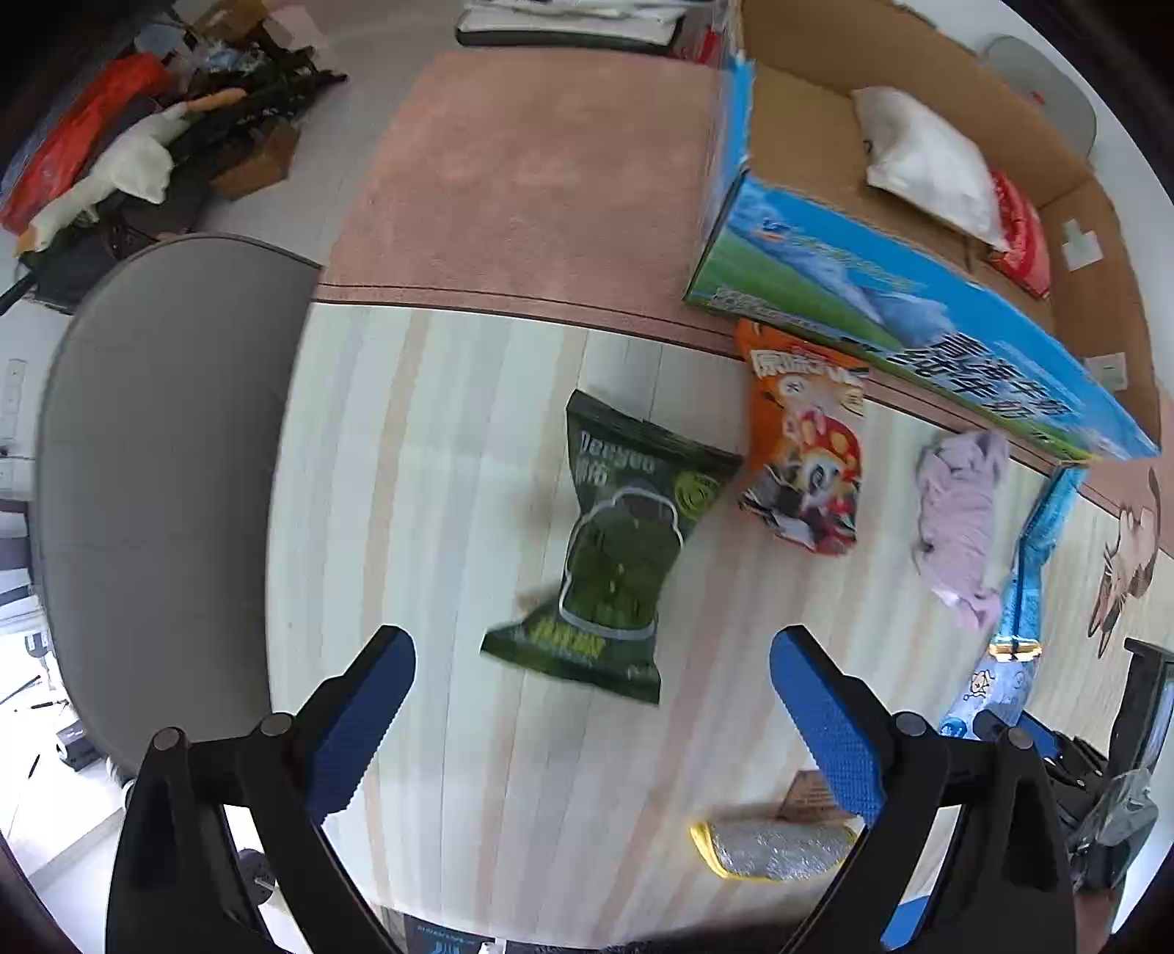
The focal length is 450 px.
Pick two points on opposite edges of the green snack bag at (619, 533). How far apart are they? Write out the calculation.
Actual size ≈ 12.6 cm
Endpoints: (567, 679), (658, 426)
Size in the image = √((658 - 567)² + (679 - 426)²) = 269 px
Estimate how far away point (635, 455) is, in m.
0.186
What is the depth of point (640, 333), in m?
0.207
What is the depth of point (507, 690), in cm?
21.2
